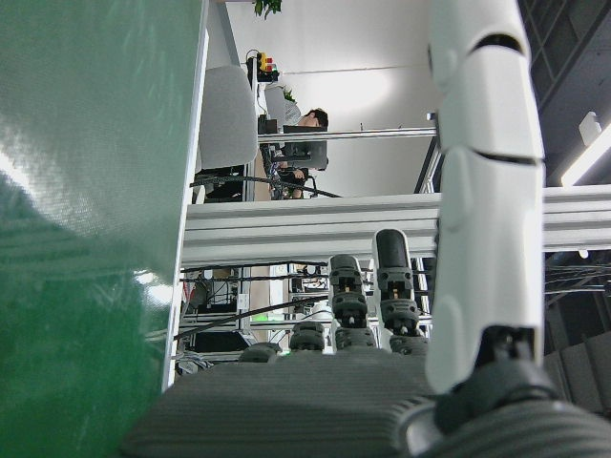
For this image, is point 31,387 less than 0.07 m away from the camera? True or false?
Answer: False
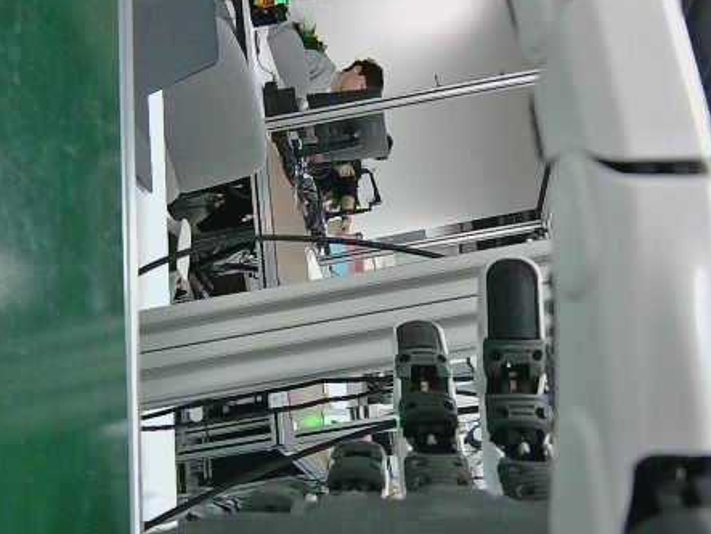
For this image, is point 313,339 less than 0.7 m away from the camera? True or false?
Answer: True
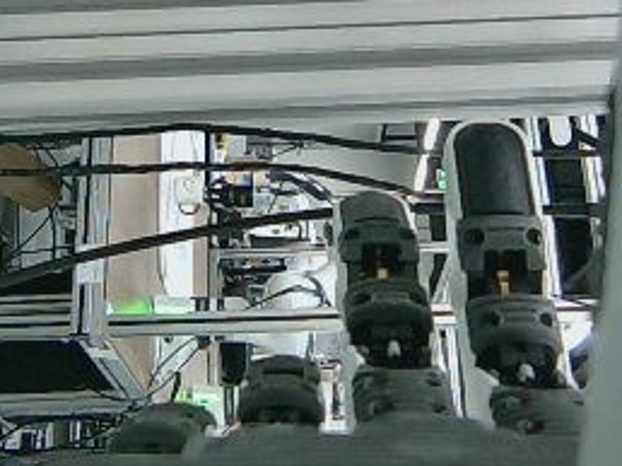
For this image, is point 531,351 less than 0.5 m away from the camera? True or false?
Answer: True
